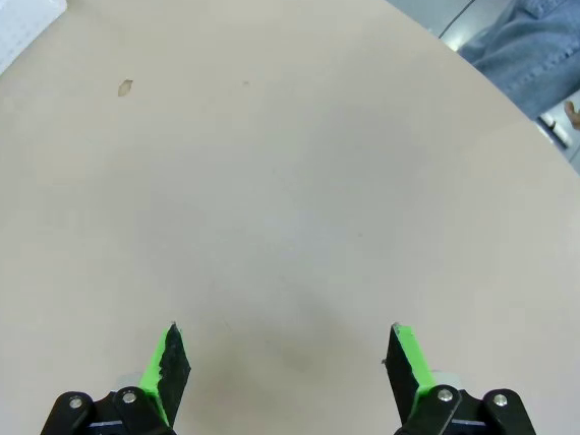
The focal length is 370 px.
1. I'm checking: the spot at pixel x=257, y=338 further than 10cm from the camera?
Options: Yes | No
Yes
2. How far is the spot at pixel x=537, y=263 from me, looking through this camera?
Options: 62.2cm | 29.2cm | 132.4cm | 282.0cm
29.2cm
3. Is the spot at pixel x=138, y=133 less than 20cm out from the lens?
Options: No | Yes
No
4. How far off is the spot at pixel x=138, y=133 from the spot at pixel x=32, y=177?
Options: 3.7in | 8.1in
3.7in
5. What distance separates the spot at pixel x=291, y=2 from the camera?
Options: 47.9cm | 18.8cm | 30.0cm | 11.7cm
30.0cm
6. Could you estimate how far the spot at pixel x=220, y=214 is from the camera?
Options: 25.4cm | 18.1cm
25.4cm
